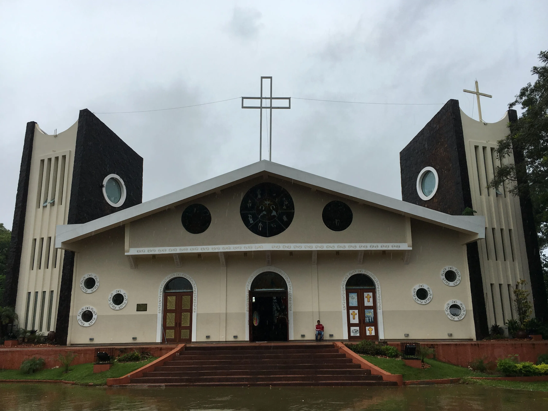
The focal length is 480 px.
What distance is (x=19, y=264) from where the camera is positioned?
66.9ft

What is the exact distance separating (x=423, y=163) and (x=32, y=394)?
59.2 feet

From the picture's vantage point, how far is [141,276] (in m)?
18.1

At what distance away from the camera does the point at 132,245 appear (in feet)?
57.6

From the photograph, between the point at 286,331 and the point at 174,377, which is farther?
the point at 286,331

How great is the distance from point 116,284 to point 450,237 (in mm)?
12574

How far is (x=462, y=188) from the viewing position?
62.7ft

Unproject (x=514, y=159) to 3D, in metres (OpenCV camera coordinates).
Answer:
(10.03, -1.90, 20.20)

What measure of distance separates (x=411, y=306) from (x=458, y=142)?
701 centimetres

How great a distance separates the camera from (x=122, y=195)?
23828 mm

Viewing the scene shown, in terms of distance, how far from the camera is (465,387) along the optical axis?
1170 centimetres

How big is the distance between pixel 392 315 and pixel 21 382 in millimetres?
12088

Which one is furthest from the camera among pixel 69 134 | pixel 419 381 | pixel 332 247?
pixel 69 134

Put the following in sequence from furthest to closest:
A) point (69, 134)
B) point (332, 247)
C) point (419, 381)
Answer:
point (69, 134)
point (332, 247)
point (419, 381)

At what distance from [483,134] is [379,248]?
747 cm

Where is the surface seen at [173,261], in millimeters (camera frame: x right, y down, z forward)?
(-3783, 2109, 18234)

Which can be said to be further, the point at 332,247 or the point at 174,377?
the point at 332,247

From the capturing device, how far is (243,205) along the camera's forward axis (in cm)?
1780

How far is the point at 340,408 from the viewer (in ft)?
28.9

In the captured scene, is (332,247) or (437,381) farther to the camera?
(332,247)

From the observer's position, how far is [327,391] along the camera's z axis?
11.1 metres

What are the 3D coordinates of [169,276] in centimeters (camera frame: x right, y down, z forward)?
(-391, 264, 1806)

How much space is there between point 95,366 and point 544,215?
17.1 meters
